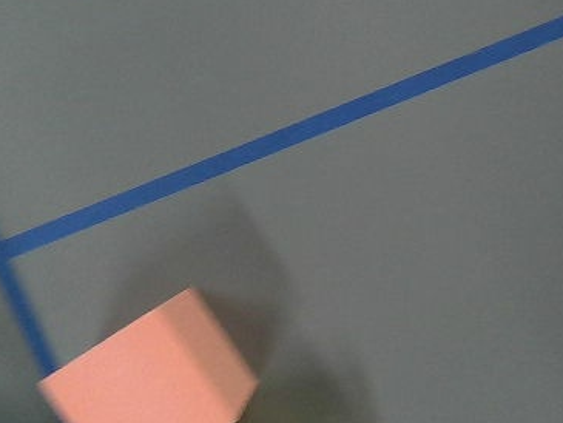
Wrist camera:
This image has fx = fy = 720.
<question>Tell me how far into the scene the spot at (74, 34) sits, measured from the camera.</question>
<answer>37.1 cm.</answer>
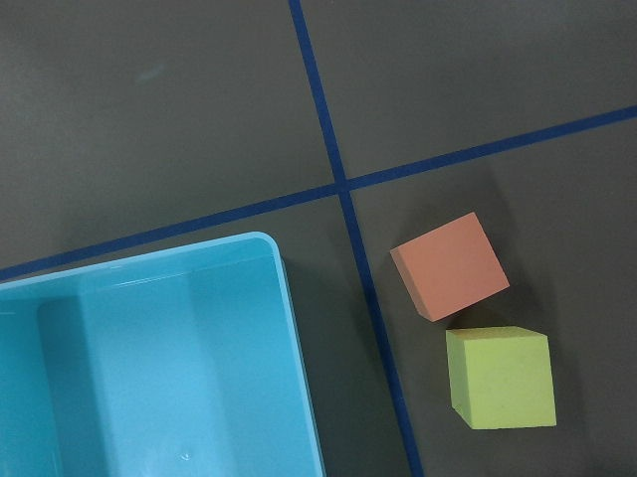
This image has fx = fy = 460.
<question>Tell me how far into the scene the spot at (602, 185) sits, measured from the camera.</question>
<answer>39.5 cm.</answer>
